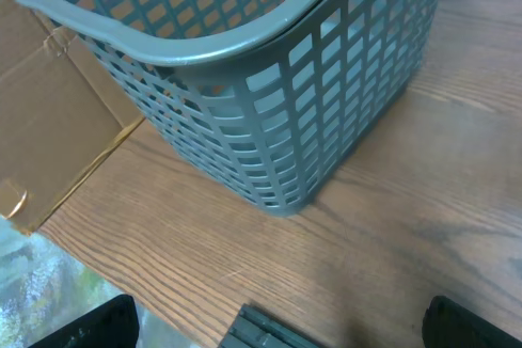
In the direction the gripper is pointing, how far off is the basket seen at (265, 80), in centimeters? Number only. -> 17.4
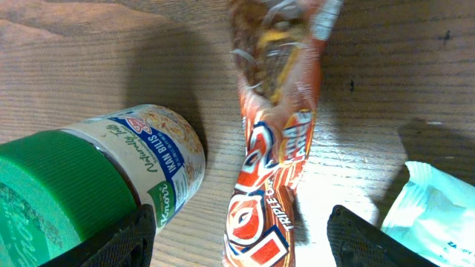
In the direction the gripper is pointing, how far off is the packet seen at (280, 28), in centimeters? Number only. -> 3.3
